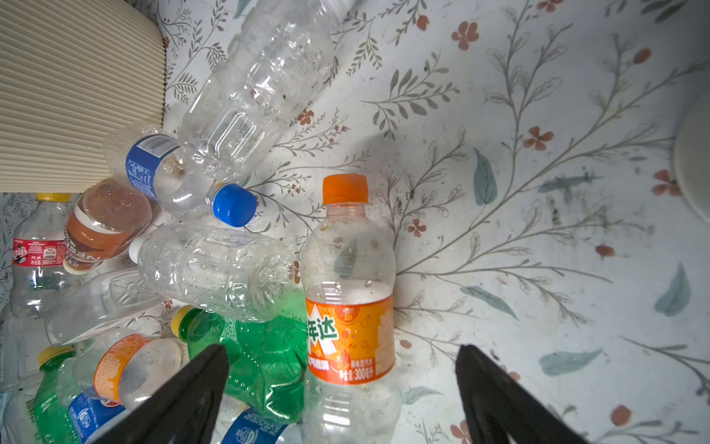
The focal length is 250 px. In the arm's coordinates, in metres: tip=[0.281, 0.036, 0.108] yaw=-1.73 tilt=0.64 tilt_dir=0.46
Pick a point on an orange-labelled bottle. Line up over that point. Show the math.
Orange-labelled bottle: pixel (350, 307)
Spot straight below the gripper: (374, 315)
Error right in the image ~ -0.012 m
Error up in the image ~ 0.005 m
Image right, in the arm's axes = (cos(yaw), sin(yaw)) = (cos(-1.73), sin(-1.73)) = (-0.159, -0.987)
Image up, in the arm's axes = (-sin(yaw), cos(yaw)) = (0.987, -0.159)
Move = error right * image right + error up * image up = -0.012 * (-0.159, -0.987) + 0.005 * (0.987, -0.159) = (0.007, 0.011) m
Goal = tip + move = (0.281, 0.036) + (0.007, 0.011) = (0.288, 0.047) m
Distance to move = sqrt(0.007**2 + 0.011**2) = 0.013 m
Lined up before the move (within 0.02 m)? 0.013 < 0.02, so yes
